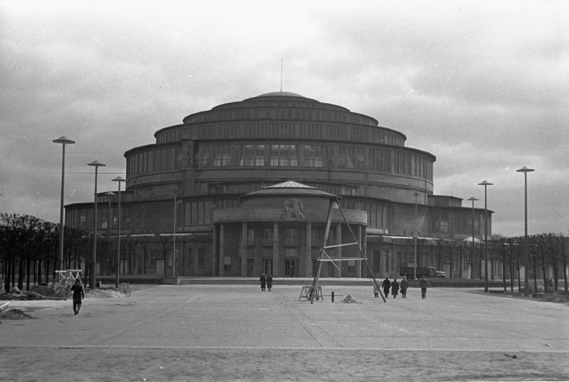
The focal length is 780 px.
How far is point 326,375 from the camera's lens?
609 inches

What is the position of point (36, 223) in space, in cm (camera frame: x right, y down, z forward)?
(-1937, 252, 6091)

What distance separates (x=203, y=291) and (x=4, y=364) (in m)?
44.4

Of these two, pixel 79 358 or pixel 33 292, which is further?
pixel 33 292

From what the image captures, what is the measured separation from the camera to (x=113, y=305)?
39.8 meters

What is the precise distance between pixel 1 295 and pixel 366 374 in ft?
105

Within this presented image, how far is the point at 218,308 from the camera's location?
37.2 meters

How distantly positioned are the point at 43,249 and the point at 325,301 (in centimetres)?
2673

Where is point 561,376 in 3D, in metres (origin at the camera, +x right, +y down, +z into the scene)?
(5.61, 3.75, 15.75)

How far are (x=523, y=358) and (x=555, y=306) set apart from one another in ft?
90.2

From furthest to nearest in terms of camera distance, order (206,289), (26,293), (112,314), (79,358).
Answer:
(206,289), (26,293), (112,314), (79,358)

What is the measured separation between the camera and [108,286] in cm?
6931

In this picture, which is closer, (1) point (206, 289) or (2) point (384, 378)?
(2) point (384, 378)

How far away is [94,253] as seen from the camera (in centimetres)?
5381

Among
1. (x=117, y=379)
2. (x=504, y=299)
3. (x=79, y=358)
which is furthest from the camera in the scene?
(x=504, y=299)

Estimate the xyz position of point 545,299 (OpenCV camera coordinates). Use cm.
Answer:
(1722, 717, 5131)

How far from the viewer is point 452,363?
17.5 metres

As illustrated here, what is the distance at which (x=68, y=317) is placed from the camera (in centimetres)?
3064

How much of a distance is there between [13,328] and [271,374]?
12.8 m

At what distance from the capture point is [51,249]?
6506 centimetres

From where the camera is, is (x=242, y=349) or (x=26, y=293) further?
(x=26, y=293)

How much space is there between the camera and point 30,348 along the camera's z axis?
19.3 metres

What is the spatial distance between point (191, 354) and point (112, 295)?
31.1 meters
